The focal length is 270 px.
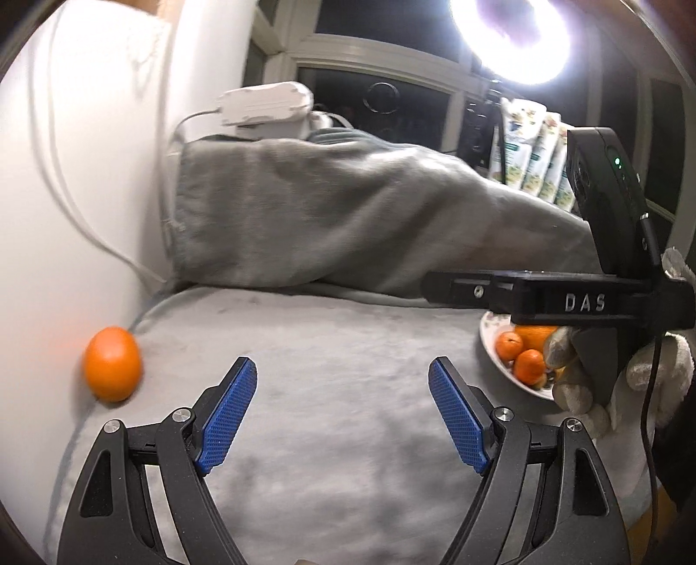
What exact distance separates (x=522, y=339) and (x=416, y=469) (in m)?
0.224

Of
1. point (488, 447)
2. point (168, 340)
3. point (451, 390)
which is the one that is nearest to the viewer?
point (488, 447)

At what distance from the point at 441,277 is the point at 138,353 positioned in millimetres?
277

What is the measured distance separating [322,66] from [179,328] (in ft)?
3.422

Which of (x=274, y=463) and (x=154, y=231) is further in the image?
(x=154, y=231)

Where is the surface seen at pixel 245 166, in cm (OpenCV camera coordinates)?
(-11.7, -14.7, 28.3)

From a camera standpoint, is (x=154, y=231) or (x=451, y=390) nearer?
(x=451, y=390)

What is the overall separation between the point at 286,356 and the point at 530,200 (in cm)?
40.4

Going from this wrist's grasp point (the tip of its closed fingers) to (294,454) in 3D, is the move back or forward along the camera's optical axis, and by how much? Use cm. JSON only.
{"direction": "forward", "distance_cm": 5.0}

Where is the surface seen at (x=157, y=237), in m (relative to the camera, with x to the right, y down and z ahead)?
(-0.268, -0.073, 0.314)

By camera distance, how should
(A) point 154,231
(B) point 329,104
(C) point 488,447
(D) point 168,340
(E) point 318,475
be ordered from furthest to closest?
(B) point 329,104 → (A) point 154,231 → (D) point 168,340 → (E) point 318,475 → (C) point 488,447

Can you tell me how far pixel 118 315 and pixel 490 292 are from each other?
36.5cm

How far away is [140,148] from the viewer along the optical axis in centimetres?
22.5

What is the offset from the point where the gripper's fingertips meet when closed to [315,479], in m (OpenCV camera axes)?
(-0.021, 0.110, 0.034)

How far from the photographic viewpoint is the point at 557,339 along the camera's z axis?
141 mm

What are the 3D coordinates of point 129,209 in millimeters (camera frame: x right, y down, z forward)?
(-259, -97, 237)

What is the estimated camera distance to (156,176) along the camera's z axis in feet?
0.909

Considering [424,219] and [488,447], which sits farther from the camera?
[424,219]

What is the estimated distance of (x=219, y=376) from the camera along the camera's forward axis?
0.764 feet

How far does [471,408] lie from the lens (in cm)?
7.6

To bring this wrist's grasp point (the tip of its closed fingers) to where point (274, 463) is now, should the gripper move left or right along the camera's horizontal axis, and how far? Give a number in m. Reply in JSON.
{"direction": "left", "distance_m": 0.053}

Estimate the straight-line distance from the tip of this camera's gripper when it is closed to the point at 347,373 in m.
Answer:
0.143

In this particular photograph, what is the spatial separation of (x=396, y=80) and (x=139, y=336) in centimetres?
115.7

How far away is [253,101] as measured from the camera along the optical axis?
10.33 inches

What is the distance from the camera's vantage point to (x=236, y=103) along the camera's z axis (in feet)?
0.880

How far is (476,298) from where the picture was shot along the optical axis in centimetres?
12.3

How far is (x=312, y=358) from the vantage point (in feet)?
0.896
